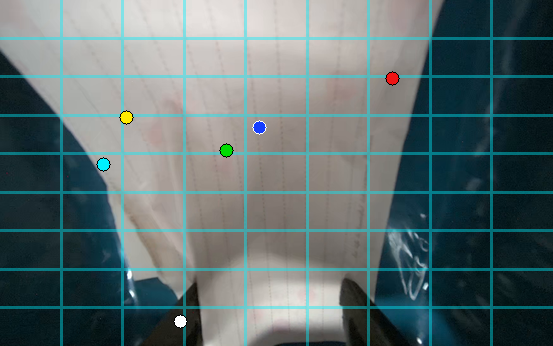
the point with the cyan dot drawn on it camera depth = 2.7 inches
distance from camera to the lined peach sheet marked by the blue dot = 2.5 inches
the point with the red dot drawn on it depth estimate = 2.4 inches
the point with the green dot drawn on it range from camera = 2.6 inches
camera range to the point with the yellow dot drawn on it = 2.5 inches
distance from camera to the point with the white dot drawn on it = 2.8 inches
